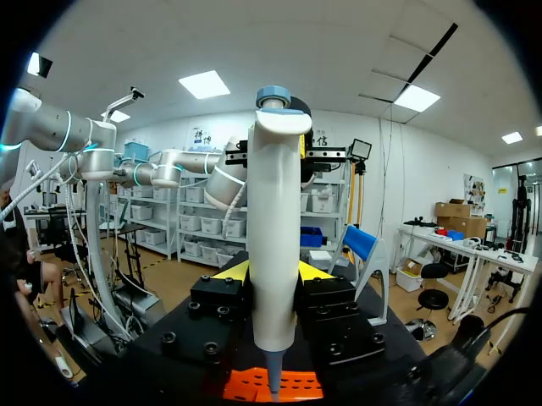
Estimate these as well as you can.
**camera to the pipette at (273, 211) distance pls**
around 8.8 centimetres

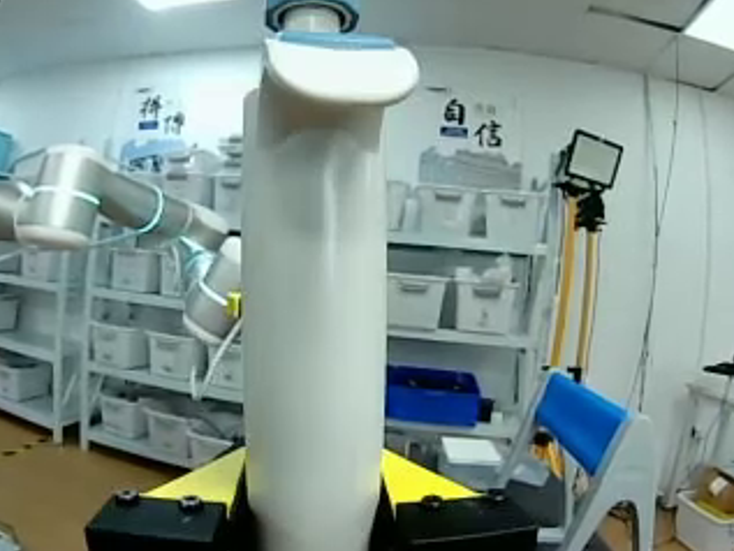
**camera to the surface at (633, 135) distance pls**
around 262.1 centimetres

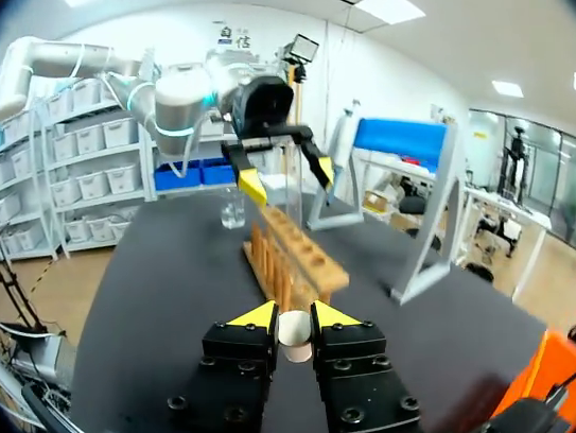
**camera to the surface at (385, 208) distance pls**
around 227.8 centimetres

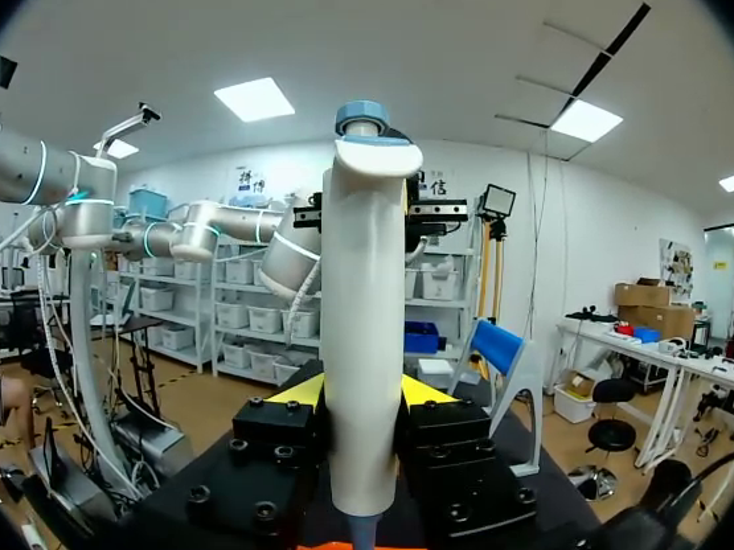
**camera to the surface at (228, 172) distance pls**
around 298.1 centimetres

